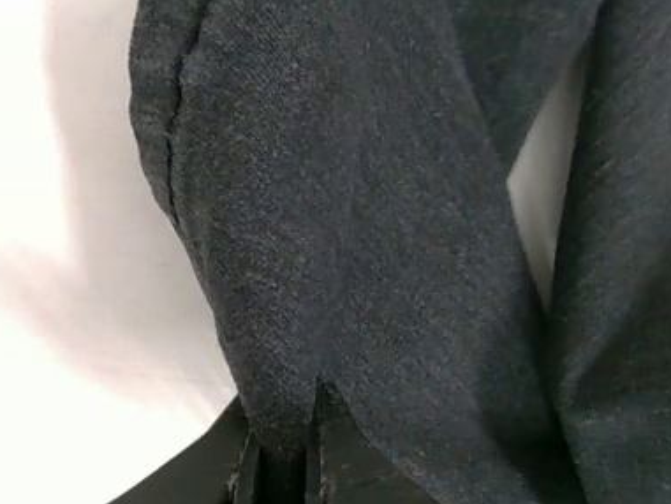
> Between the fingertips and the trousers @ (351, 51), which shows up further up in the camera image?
The trousers @ (351, 51) is further up in the camera image.
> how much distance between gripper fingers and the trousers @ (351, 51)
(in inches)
Close to 2.8 inches.
